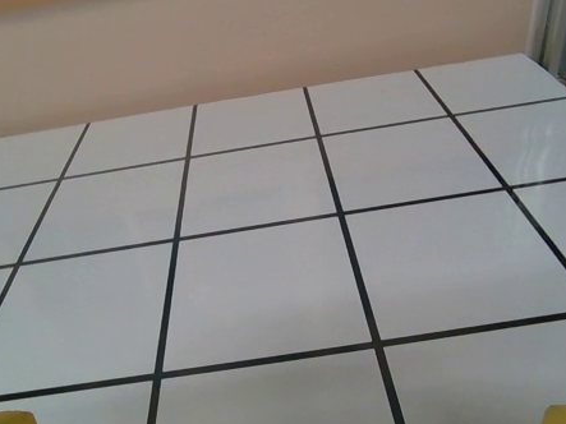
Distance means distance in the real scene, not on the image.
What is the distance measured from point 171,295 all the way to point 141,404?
0.066 metres

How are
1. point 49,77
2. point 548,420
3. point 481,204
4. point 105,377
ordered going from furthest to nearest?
point 49,77 > point 481,204 > point 105,377 > point 548,420

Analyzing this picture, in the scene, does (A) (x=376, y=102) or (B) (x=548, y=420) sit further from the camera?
(A) (x=376, y=102)

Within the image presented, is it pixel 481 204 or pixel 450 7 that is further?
pixel 450 7

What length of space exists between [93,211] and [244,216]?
109mm

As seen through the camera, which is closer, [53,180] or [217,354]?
[217,354]

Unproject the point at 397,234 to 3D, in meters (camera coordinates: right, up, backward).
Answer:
(0.063, -0.013, -0.279)

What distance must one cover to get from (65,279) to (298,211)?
0.142m

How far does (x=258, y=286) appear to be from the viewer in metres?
0.261

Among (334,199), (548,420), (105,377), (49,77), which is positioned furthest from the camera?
(49,77)

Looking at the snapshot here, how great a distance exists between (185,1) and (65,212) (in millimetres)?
207

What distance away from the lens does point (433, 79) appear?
1.440 ft

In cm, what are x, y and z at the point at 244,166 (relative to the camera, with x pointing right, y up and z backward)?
(-2.7, 3.2, -36.2)

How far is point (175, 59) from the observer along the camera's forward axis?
0.456 meters

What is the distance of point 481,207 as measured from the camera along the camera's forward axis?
0.949 feet

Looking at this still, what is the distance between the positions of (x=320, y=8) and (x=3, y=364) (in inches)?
14.32

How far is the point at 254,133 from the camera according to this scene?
403 millimetres

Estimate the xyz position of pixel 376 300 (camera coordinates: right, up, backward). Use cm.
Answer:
(4.5, -4.3, -24.1)

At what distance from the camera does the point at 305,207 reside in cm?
31.3

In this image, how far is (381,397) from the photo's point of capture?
198mm

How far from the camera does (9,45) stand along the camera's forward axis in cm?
43.7

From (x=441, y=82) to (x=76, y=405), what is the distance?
36.7 centimetres

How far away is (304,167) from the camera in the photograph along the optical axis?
35.0 centimetres
